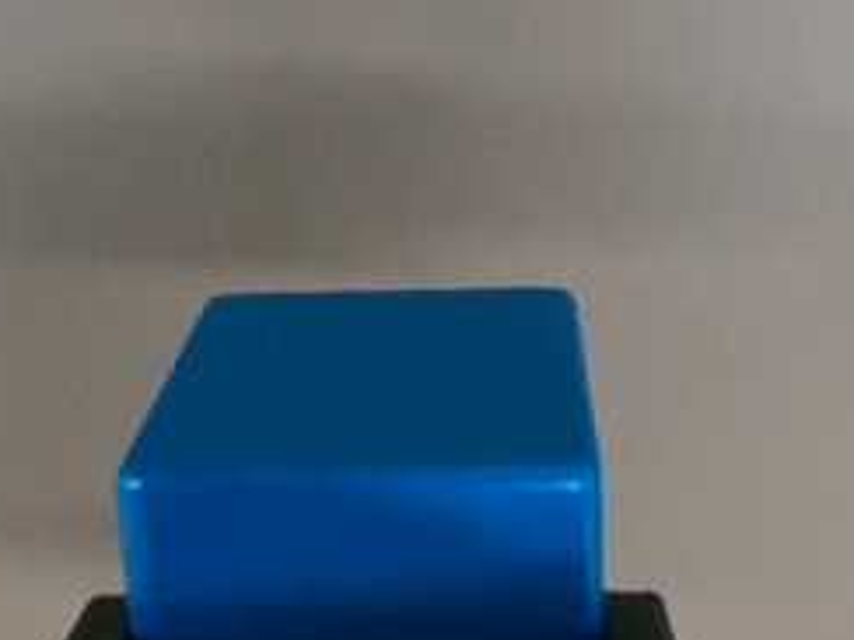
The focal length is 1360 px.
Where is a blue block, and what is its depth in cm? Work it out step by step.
Location: (365, 470)
Endpoints: (128, 584), (601, 574)
Size in the image = √((601 - 128)² + (584 - 574)²) = 473 px
Actual size ≈ 4.9 cm
Depth = focal length · actual size / size in the image = 1360 · 4.9 / 473 = 14.1 cm
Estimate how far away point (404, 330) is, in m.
0.17
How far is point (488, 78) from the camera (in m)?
0.31
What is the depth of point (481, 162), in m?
0.32
